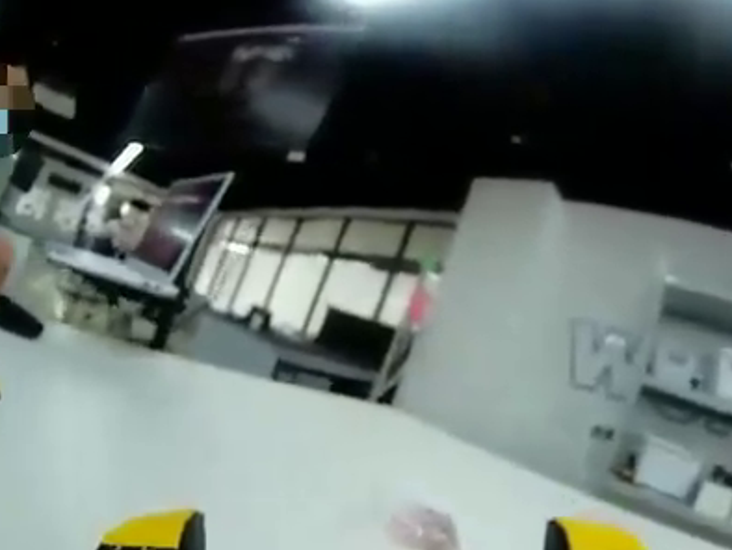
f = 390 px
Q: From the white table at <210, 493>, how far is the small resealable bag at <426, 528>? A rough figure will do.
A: I'd say 21 cm.
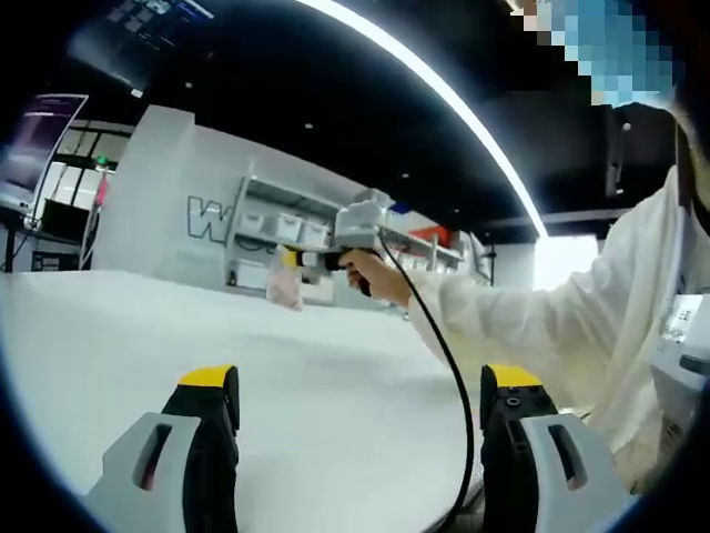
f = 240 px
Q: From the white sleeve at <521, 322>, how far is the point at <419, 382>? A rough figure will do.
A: I'd say 15 cm.
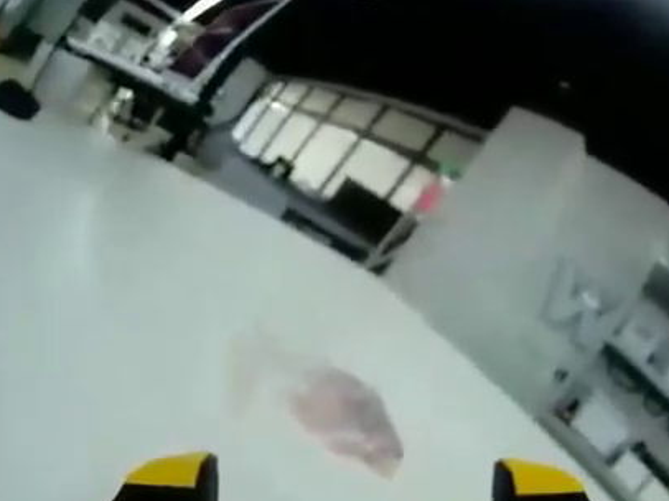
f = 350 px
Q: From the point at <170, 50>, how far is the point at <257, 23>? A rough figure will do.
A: I'd say 583 cm.
